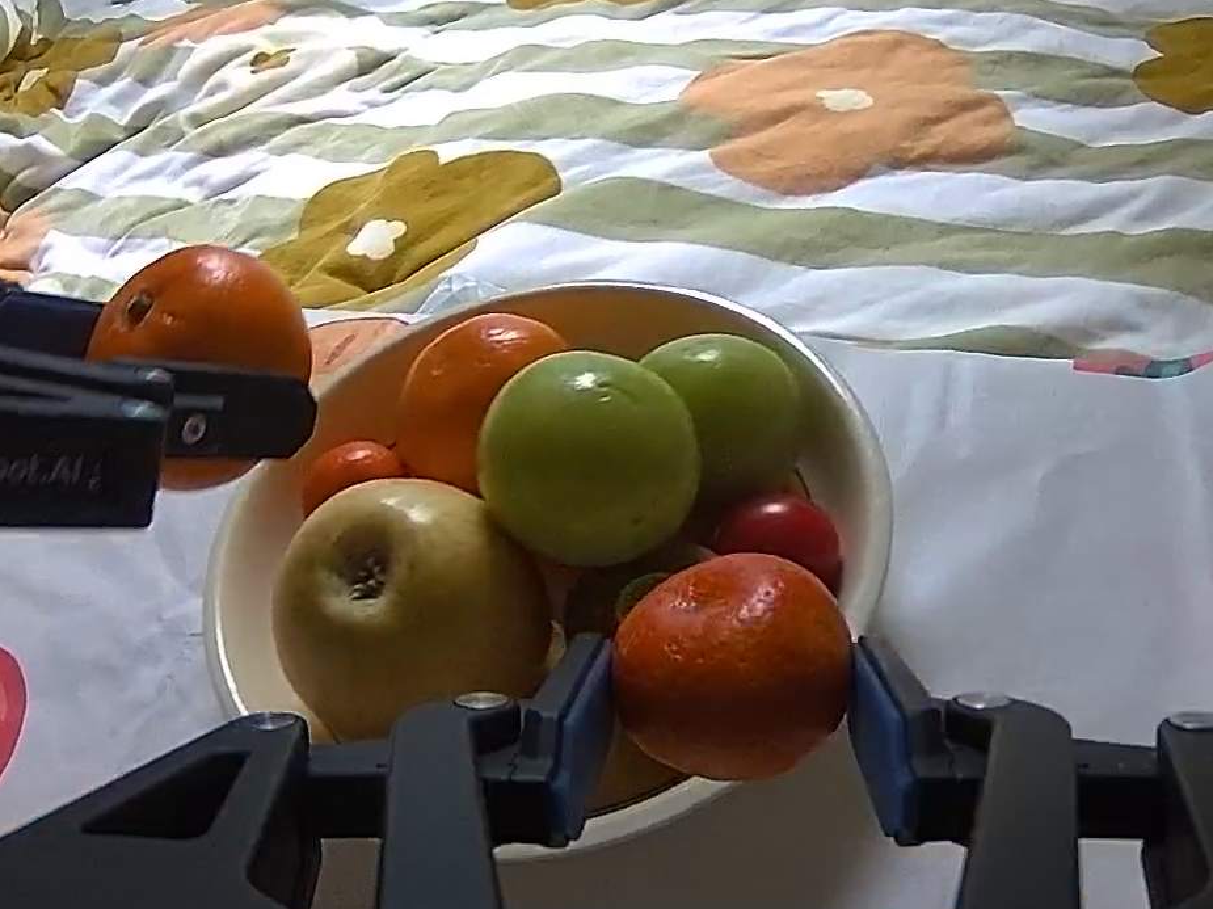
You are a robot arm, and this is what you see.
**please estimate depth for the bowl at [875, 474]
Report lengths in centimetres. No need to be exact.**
26 centimetres

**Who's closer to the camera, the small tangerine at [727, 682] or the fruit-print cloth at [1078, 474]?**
The small tangerine

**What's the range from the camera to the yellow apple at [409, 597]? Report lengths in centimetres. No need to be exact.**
22 centimetres

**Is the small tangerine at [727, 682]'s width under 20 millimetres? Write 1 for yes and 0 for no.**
0

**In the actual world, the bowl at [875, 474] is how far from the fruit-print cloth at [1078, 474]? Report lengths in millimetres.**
79 millimetres

